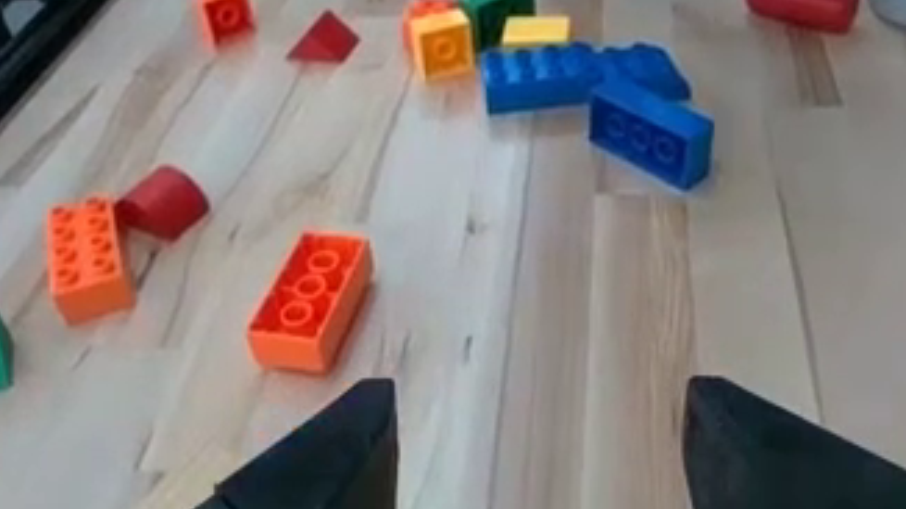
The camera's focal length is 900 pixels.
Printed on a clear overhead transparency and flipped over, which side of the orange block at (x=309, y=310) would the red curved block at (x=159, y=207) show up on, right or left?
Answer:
right
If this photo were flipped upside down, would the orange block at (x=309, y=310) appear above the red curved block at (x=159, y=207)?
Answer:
yes
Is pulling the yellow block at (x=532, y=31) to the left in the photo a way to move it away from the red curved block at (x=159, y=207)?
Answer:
no
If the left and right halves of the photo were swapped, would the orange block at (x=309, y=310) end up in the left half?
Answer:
no
